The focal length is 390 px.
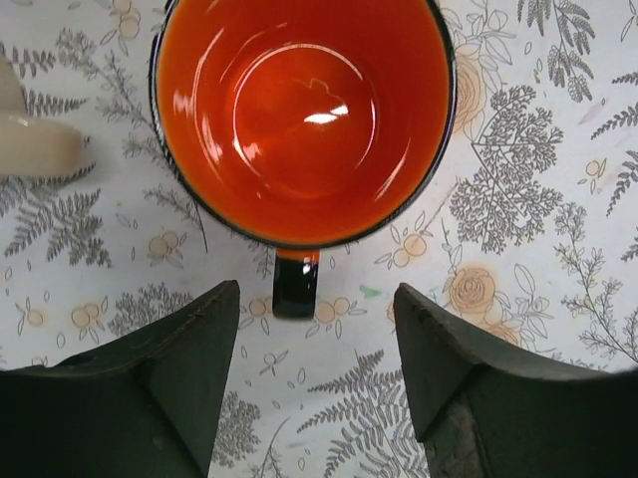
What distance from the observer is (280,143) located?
181 millimetres

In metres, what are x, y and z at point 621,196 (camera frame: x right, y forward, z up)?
(0.163, 0.208, 0.025)

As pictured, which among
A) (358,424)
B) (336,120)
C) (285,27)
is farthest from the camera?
(358,424)

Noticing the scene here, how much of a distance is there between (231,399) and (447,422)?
16.3 centimetres

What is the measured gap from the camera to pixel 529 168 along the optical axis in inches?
7.96

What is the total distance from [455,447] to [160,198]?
172 mm

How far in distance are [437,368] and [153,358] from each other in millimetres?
66

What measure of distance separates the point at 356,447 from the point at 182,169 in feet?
0.657

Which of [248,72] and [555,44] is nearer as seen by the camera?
[248,72]

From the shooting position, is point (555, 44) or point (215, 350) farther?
point (555, 44)

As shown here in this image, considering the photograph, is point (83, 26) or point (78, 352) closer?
point (83, 26)

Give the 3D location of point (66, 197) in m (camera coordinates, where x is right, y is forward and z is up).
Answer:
(-0.129, 0.195, 0.023)

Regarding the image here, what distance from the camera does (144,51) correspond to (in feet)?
0.597

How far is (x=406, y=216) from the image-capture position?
205mm

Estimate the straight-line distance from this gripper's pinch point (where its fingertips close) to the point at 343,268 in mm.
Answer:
62

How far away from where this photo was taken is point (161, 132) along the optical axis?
0.356ft

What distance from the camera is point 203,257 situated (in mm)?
205

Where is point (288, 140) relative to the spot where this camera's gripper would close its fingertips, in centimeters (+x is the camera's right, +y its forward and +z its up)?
(-1.3, 3.2, 6.7)

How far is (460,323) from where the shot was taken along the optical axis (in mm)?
102

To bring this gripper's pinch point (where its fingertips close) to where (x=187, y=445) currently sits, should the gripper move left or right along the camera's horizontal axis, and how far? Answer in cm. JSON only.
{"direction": "left", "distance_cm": 3.0}

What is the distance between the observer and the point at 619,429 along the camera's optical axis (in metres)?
0.043

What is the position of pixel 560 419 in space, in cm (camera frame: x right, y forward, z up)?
(3.2, 5.1, -2.3)

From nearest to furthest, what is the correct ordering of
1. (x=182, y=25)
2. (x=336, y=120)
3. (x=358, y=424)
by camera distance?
(x=182, y=25)
(x=336, y=120)
(x=358, y=424)

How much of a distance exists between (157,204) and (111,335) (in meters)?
0.078

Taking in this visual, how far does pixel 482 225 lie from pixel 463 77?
7.7cm

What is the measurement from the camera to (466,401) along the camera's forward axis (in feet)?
0.259

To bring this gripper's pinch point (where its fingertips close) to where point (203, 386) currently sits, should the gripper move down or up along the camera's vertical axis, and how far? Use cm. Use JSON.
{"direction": "down", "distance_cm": 2.0}
